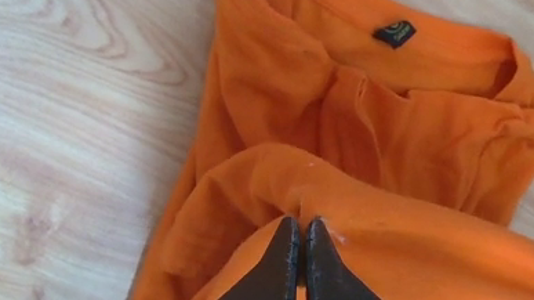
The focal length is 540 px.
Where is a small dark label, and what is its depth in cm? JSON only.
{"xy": [396, 33], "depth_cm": 28.5}
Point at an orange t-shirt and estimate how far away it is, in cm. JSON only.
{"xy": [369, 114], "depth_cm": 29.7}
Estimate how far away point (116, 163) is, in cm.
25.6
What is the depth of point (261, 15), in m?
0.241
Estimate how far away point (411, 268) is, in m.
0.187
